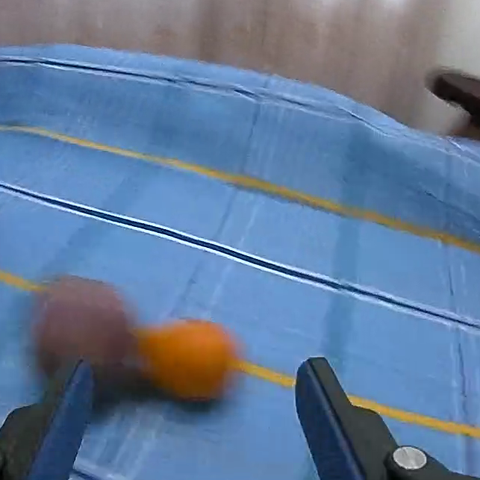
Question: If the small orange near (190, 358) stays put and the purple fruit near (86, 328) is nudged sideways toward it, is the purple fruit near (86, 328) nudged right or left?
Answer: Right

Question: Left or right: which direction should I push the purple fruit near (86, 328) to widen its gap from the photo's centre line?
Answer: Left

